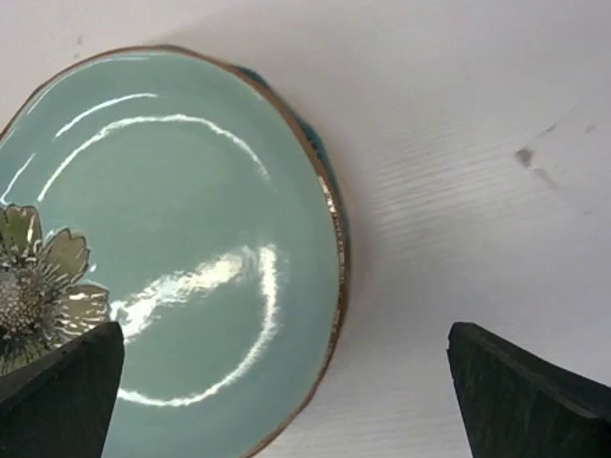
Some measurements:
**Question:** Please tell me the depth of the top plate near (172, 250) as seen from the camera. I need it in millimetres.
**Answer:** 256 mm.

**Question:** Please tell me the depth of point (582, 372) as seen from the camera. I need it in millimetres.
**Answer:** 265 mm.

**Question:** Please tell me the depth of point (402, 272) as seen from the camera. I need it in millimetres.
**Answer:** 284 mm.

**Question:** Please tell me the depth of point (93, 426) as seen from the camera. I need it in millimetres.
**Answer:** 124 mm.

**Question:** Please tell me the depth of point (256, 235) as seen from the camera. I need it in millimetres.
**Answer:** 241 mm.

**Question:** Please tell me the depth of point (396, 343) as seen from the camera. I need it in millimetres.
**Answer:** 285 mm.

